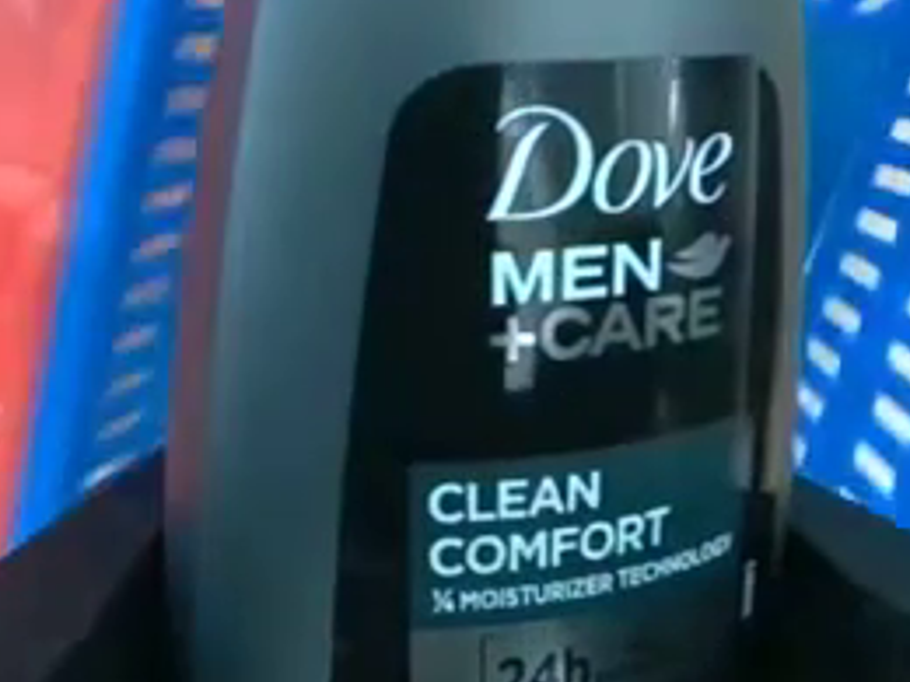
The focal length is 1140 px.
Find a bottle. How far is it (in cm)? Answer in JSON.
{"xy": [491, 320], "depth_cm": 6.6}
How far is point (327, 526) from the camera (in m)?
0.070
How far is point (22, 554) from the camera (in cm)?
8.1
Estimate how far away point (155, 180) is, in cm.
14.5
